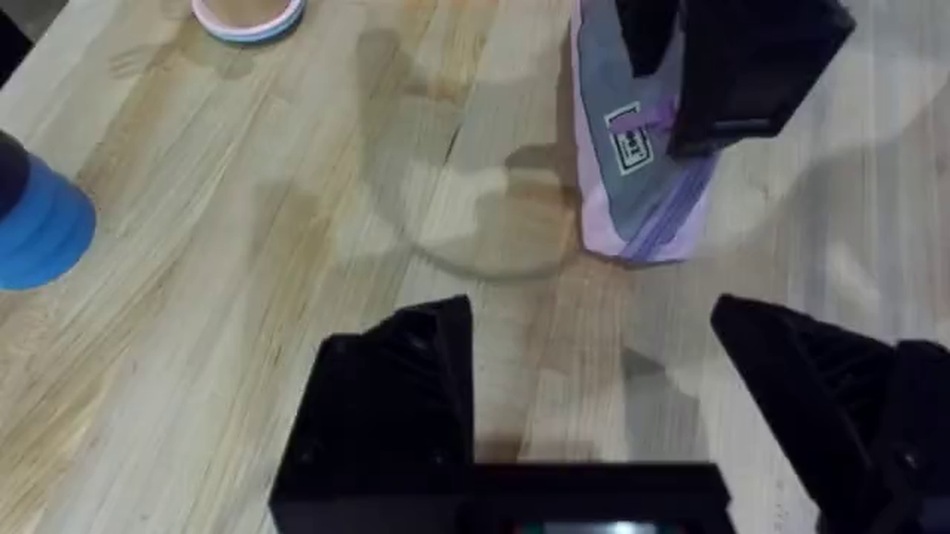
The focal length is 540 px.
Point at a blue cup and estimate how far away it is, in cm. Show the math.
Location: (48, 223)
Endpoints: (23, 289), (64, 179)
Size in the image = √((64 - 23)² + (289 - 179)²) = 117 px
Physical size ≈ 6.9 cm
Depth = focal length · physical size / size in the image = 540 · 6.9 / 117 = 31.8 cm
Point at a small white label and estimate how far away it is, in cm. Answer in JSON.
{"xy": [631, 143], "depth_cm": 29.3}
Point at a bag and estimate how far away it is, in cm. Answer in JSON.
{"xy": [641, 186], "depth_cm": 28.7}
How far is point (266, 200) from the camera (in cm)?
34.9
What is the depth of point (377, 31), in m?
0.405
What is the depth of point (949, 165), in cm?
37.0
